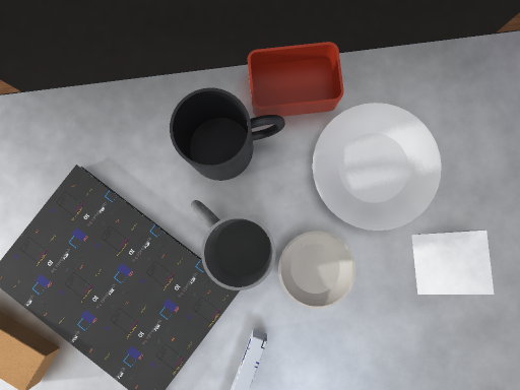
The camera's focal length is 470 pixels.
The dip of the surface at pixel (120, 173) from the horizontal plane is 0°.
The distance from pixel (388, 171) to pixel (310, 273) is 151 mm.
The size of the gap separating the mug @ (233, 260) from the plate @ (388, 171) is 71 mm.
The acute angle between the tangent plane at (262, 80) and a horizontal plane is 0°.
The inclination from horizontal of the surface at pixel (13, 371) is 0°.
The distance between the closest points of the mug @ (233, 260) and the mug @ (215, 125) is 29 mm.
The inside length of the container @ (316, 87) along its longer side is 96 mm.
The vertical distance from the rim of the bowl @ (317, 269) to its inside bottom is 18 mm.
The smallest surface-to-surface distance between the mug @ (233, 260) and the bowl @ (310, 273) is 9 mm.
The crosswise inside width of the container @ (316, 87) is 62 mm.
